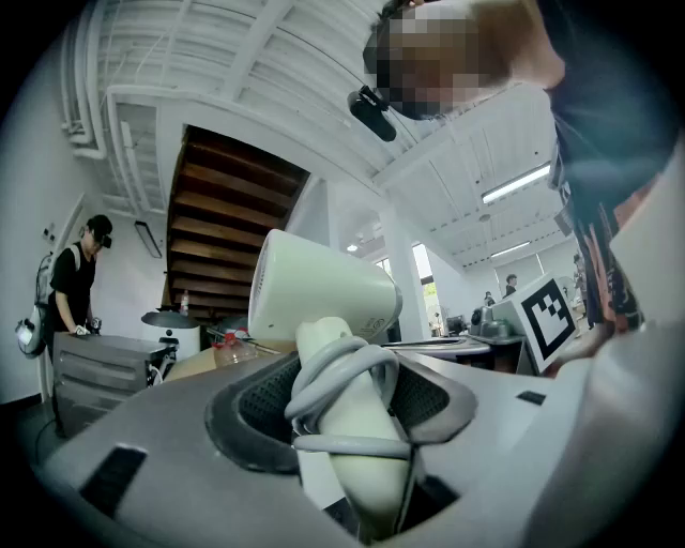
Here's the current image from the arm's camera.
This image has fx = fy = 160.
Query: How far is point (x=211, y=230) from me, looking through this camera (metres)? Round it. Digits only.
Result: 1.4
Query: Tell me how far into the scene point (x=214, y=150) sits, measured from the camera. [metres] Round it. Digits only.
Result: 1.0
Query: the depth at point (x=469, y=185) (metres)? Round it. Digits only.
Result: 1.8
Query: distance camera point (x=291, y=218)
[metres] Round it. Digits only.
Result: 1.9
Query: Give me the depth of point (x=410, y=257). [metres] Round it. Digits only.
Result: 1.7
Query: Point (x=410, y=257) from point (x=291, y=218), distance (metres)? Round it. Digits only.
Result: 1.5
Query: What is the depth value of point (x=384, y=173) (metres)? Round it. Digits only.
Result: 1.6
Query: Based on this photo, what's the distance between point (x=214, y=150) and point (x=469, y=185) (metres)? Round it. Digits only.
Result: 3.0
